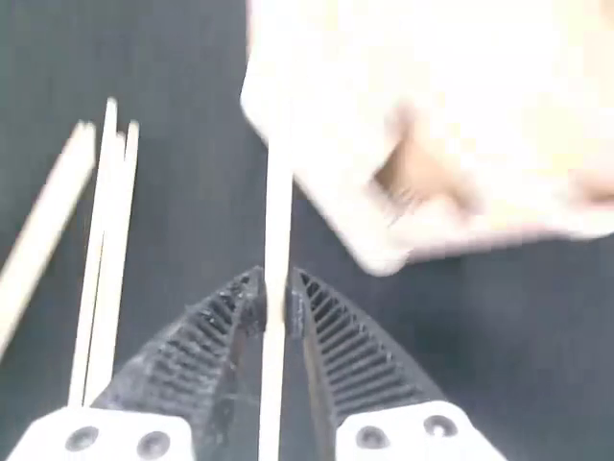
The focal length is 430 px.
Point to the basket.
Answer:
(432, 126)

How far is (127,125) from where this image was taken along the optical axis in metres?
0.243

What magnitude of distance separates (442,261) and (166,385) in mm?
206

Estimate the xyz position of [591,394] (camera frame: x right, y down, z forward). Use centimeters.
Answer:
(17.6, 10.3, 26.4)

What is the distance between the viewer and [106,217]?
0.238 m

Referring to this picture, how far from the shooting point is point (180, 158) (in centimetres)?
24.6

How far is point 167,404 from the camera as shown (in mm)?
82

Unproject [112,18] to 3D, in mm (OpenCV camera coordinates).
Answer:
(-106, -116, 246)

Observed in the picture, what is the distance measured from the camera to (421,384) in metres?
0.089

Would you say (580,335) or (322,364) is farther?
(580,335)

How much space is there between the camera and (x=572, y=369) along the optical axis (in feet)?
0.864

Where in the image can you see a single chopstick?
(277, 210)

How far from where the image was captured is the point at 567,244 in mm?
270

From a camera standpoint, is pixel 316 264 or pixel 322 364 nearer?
pixel 322 364

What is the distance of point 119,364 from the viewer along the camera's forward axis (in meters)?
0.232

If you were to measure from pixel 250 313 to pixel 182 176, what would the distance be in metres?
0.147

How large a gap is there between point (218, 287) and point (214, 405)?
6.28 inches

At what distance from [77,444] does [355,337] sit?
60mm
